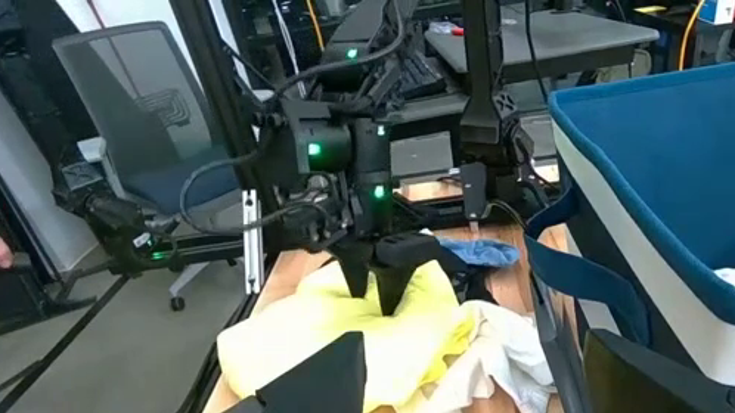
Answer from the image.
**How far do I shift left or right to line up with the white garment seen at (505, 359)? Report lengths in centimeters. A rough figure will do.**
About 5 cm to the right, I think.

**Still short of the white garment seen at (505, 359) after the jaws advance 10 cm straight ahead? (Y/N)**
Y.

